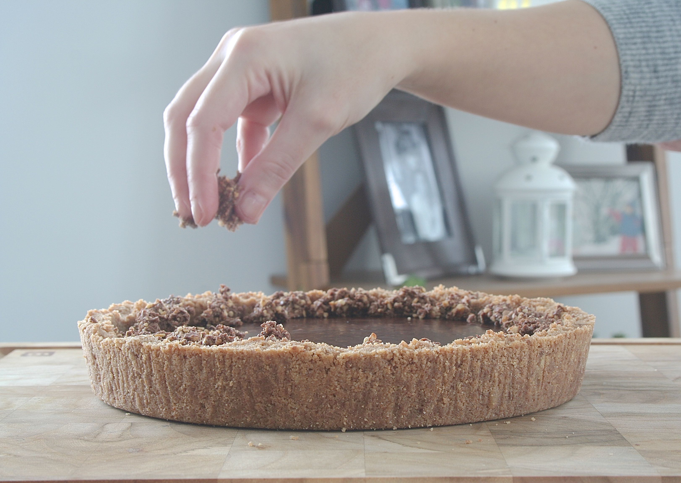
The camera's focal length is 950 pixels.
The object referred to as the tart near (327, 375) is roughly 265 mm long.
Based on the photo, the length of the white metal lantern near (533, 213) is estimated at 144 mm.
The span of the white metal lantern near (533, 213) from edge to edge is 77 mm.
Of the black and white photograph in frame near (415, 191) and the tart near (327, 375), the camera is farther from the black and white photograph in frame.
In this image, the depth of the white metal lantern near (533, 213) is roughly 964 mm.
